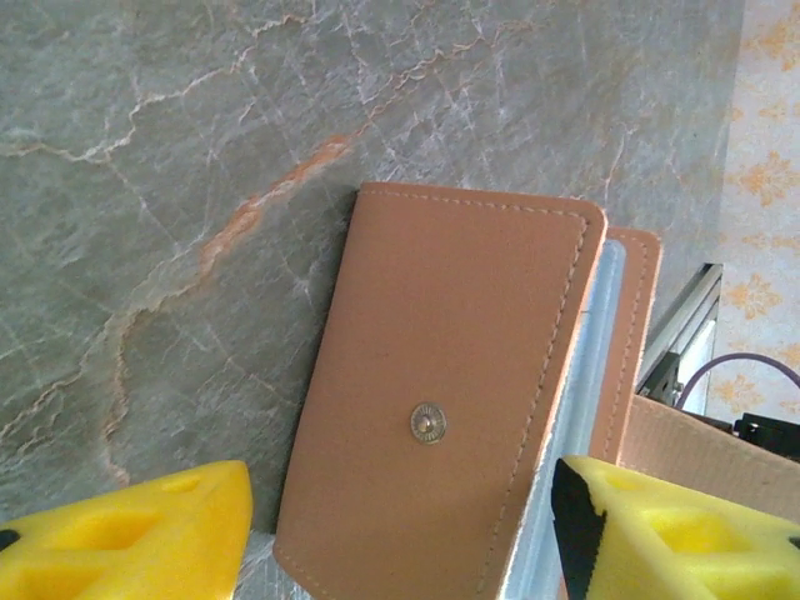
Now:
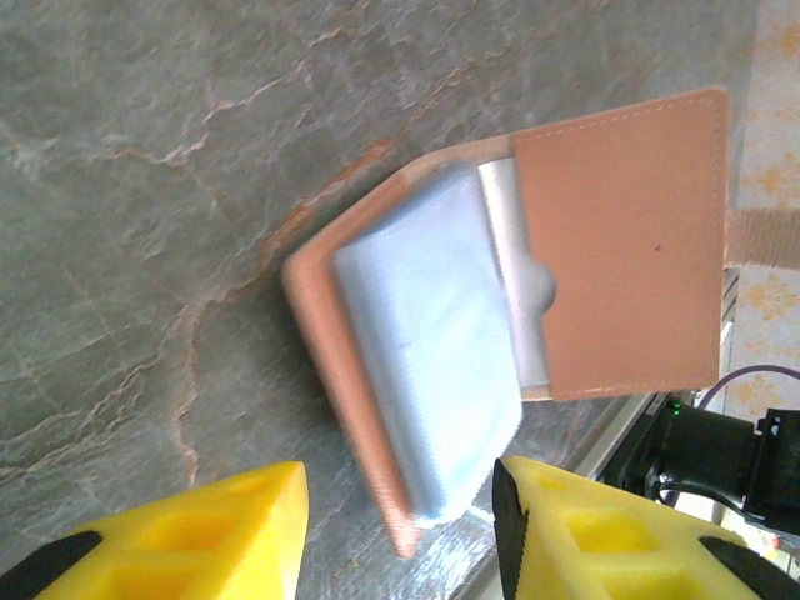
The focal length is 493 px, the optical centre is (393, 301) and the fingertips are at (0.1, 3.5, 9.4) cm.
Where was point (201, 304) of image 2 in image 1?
[131, 313]
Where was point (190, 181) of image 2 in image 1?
[115, 181]
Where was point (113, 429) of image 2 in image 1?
[26, 451]
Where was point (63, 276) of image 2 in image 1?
out of view
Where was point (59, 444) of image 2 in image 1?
out of view
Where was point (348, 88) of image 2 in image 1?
[298, 80]
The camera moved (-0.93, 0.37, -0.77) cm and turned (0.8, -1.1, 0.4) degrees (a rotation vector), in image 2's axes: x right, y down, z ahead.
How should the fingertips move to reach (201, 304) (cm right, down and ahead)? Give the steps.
In image 1: (131, 313)
Lens distortion: small
Without the rotation = (131, 313) rotated by (-0.8, 1.1, -0.4) degrees = (143, 322)
Parallax in x = 143 - 201 = -58 px
Pixels from centre = 143 - 393 = -250 px
Depth = (focal length * move right - pixels from centre * move ahead) / parallax = (493 * (-0.93) - (-250) * (-0.77)) / (-58) = (-458.49 - 192.5) / (-58) = -650.99 / (-58) = 11.2 cm
Right of the camera = (x - centre x) * depth / focal length = (201 - 393) * 11.2 / 493 = -4.4 cm
Down from the camera = (y - centre y) * depth / focal length = (304 - 301) * 11.2 / 493 = 0.1 cm
From the fingertips = (right, down, depth) - fingertips = (-4.4, 0.1, 11.2) - (0.1, 3.5, 9.4) = (-4.5, -3.4, 1.8) cm
Between the fingers? no
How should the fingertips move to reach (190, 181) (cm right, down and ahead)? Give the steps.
In image 1: (115, 181)
Lens distortion: small
Without the rotation = (115, 181) rotated by (-0.8, 1.1, -0.4) degrees = (127, 191)
Parallax in x = 127 - 190 = -63 px
Pixels from centre = 127 - 393 = -266 px
Depth = (focal length * move right - pixels from centre * move ahead) / parallax = (493 * (-0.93) - (-266) * (-0.77)) / (-63) = (-458.49 - 204.82) / (-63) = -663.31 / (-63) = 10.5 cm
Right of the camera = (x - centre x) * depth / focal length = (190 - 393) * 10.5 / 493 = -4.3 cm
Down from the camera = (y - centre y) * depth / focal length = (181 - 301) * 10.5 / 493 = -2.6 cm
From the fingertips = (right, down, depth) - fingertips = (-4.3, -2.6, 10.5) - (0.1, 3.5, 9.4) = (-4.4, -6.1, 1.1) cm
Between the fingers? no
